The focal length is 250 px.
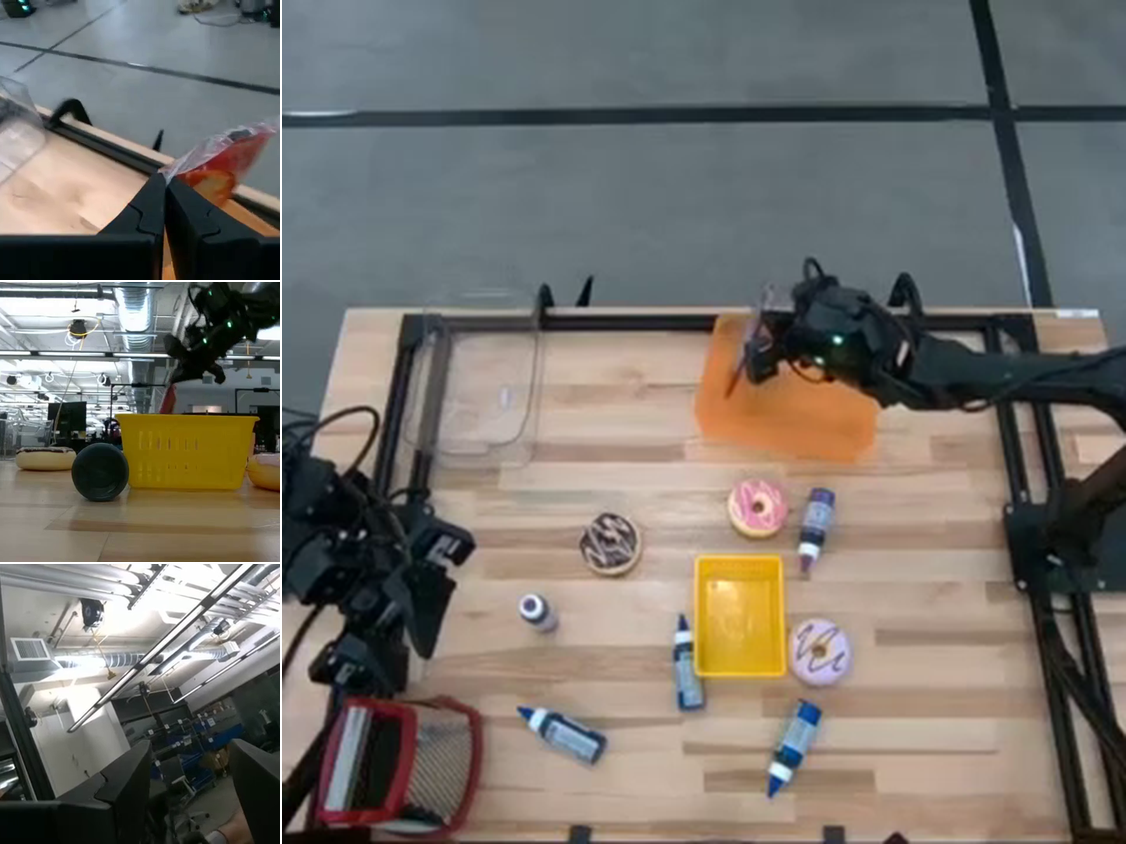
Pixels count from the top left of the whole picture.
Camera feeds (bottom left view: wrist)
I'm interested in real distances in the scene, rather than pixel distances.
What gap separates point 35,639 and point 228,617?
101.18 inches

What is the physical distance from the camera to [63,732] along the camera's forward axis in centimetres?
483.9

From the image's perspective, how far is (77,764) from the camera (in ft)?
15.331

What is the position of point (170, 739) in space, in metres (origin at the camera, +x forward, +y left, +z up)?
(4.917, -0.611, -0.696)

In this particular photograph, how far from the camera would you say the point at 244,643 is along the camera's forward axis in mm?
4907

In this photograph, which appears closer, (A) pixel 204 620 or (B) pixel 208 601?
(B) pixel 208 601

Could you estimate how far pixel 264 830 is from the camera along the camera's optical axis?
0.072 metres

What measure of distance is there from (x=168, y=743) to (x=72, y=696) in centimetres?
199.2

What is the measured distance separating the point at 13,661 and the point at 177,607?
1.960 metres

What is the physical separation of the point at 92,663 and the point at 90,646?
0.394 meters

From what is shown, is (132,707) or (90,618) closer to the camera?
(90,618)

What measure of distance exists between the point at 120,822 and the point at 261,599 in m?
4.095

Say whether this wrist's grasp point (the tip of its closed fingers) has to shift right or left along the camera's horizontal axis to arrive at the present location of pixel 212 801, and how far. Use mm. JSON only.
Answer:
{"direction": "right", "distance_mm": 1082}

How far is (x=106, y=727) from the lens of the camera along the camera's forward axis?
16.592 ft

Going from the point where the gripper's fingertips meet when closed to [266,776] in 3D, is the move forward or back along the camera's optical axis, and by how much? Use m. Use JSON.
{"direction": "back", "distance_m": 0.038}

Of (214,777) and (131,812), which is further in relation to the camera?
(214,777)

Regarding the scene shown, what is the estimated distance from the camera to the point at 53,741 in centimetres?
473.4

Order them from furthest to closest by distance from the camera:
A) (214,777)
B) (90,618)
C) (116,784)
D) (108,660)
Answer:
(214,777), (108,660), (90,618), (116,784)

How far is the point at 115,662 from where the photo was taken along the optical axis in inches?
140.15

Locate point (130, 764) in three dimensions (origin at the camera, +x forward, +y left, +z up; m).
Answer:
(0.080, 0.003, -0.019)

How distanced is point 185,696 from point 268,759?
5.712 metres

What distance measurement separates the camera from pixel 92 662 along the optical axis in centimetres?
345.1

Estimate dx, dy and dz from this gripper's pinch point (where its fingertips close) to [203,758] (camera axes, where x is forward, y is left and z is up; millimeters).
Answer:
(4483, -1162, -990)

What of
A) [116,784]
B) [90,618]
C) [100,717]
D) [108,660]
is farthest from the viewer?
[100,717]

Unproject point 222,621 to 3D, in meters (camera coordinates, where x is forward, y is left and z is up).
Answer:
(3.652, -1.227, 1.240)

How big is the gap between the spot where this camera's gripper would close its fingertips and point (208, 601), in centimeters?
257.7

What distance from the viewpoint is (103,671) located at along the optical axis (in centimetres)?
363.8
